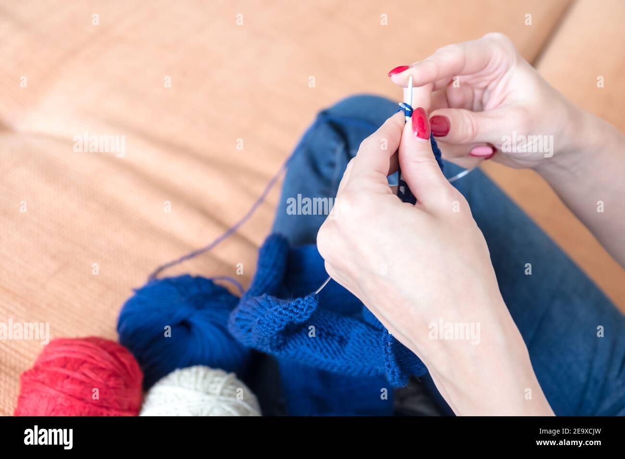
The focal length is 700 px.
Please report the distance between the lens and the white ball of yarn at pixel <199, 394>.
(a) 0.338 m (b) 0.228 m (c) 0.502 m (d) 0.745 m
c
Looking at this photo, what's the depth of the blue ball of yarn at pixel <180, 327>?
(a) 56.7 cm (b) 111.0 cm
a
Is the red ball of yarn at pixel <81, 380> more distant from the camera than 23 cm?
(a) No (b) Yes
b
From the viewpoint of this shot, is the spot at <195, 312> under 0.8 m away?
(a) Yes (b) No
a
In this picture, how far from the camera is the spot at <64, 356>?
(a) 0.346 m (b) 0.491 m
b
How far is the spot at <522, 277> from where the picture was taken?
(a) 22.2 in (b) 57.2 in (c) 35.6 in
a
